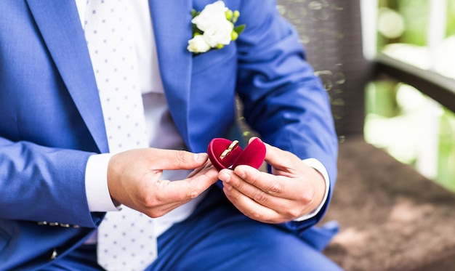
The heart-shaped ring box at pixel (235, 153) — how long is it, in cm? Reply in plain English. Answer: Taking its longest dimension, the heart-shaped ring box at pixel (235, 153) measures about 7.2 centimetres.
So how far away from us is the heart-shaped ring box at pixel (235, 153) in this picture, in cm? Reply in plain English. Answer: The scene depth at the heart-shaped ring box at pixel (235, 153) is 109.3 centimetres.
